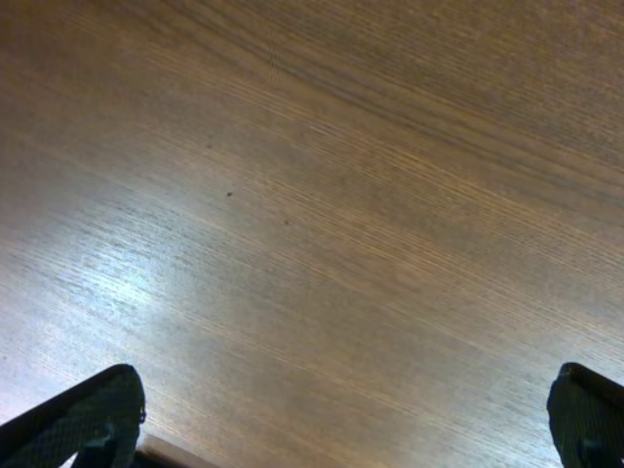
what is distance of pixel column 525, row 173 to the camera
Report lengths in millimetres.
227 mm
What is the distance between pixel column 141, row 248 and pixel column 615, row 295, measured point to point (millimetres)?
310 mm
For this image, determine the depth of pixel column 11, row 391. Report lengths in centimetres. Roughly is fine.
39 cm
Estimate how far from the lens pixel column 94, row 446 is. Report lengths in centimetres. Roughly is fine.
8 cm
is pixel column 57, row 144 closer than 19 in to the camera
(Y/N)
Y
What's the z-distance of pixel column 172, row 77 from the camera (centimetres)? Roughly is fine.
27 cm
